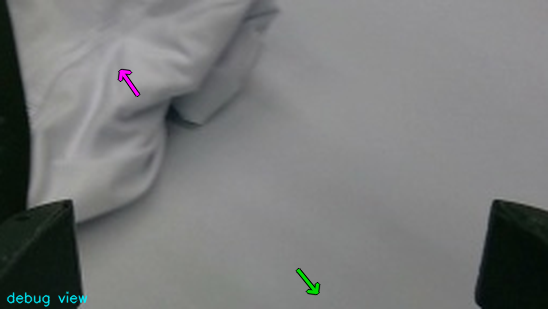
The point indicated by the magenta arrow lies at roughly 19.2 centimeters from the camera.
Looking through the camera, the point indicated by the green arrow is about 17.5 centimeters away.
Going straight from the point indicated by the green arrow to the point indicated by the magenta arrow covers 11.9 centimeters.
